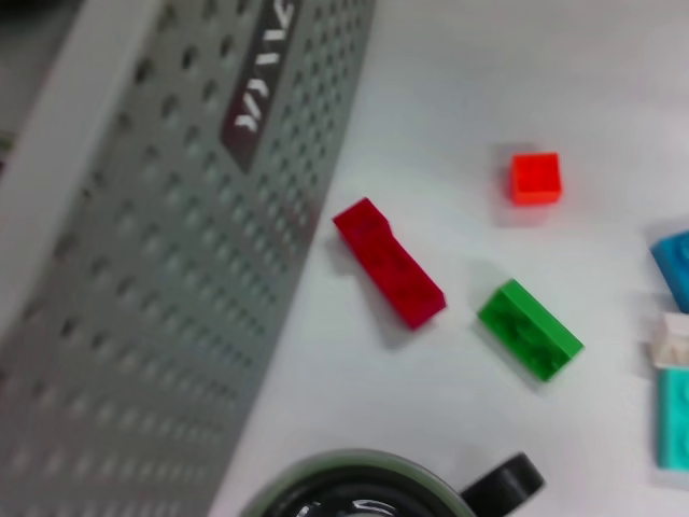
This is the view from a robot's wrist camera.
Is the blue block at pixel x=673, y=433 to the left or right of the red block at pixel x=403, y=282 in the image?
right
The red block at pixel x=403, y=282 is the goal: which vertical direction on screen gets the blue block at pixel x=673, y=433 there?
up
